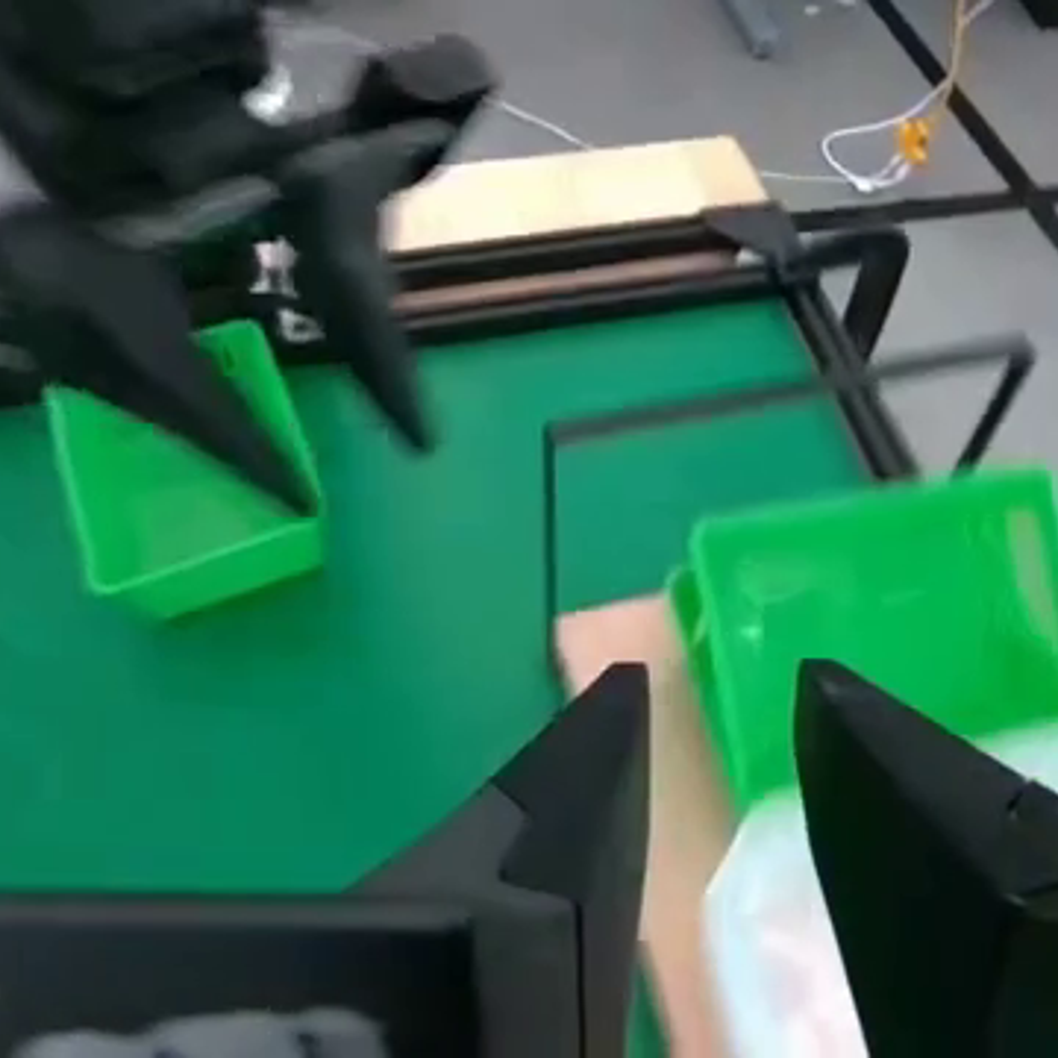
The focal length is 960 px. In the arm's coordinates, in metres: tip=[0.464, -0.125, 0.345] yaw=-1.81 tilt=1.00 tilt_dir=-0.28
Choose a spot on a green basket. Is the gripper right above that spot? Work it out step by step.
Green basket: pixel (906, 577)
Where the gripper would land: below the image
Gap right in the image ≈ 0.111 m
Gap up in the image ≈ 0.160 m
Image right, in the arm's axes = (cos(yaw), sin(yaw)) = (cos(-1.81), sin(-1.81)) = (-0.237, -0.972)
Image up, in the arm's axes = (-sin(yaw), cos(yaw)) = (0.972, -0.237)
Move = gap right * image right + gap up * image up = 0.111 * (-0.237, -0.972) + 0.160 * (0.972, -0.237) = (0.129, -0.146) m
Target = tip + move = (0.464, -0.125) + (0.129, -0.146) = (0.593, -0.271) m
Length of the move = sqrt(0.129^2 + (-0.146)^2) = 0.195 m
Lined up (within 0.02 m)? 0.195 >= 0.02, so no
